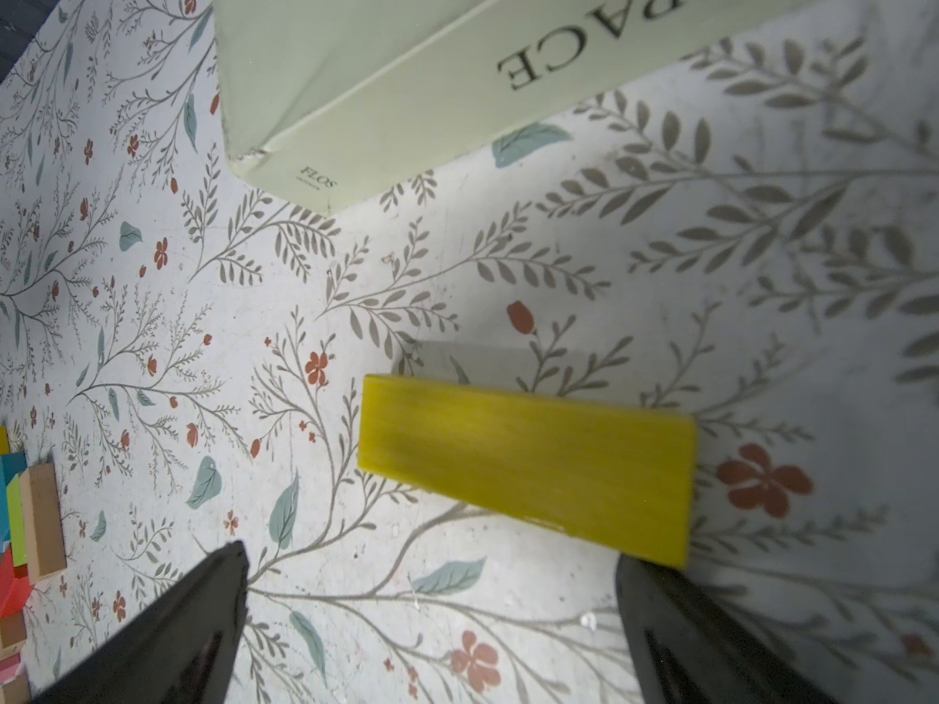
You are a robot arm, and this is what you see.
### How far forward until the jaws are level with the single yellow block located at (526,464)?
1.2 centimeters

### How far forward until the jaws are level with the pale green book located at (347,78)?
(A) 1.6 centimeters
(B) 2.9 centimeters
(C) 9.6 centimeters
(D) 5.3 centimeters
D

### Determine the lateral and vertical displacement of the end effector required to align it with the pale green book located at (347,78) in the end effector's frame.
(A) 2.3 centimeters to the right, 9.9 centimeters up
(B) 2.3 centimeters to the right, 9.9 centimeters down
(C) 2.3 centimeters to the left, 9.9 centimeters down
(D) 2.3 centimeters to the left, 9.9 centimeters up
D

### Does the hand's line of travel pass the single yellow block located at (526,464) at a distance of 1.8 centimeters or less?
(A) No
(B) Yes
A

